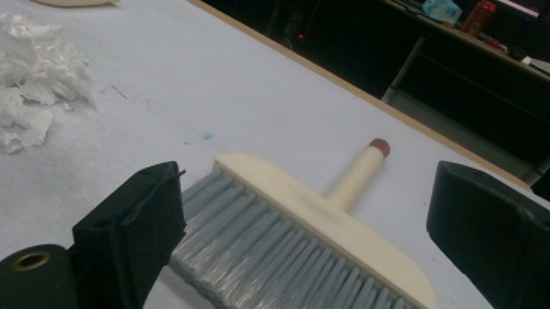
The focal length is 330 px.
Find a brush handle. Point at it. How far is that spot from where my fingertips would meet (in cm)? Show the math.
Where the fingertips would meet: at (305, 189), depth ≈ 11.2 cm
Brush handle: at (342, 195), depth ≈ 25.0 cm
Forward = object depth − fingertip depth = 25.0 − 11.2 = 13.8 cm
Right of the fingertips ≈ 3.9 cm
Down from the fingertips ≈ 1.3 cm
Straight-line distance = √(forward² + right² + down²) = √(13.8² + 3.9² + 1.3²) = 14.4 cm
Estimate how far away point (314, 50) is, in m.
1.928
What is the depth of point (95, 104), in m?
0.253
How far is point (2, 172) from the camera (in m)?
0.179
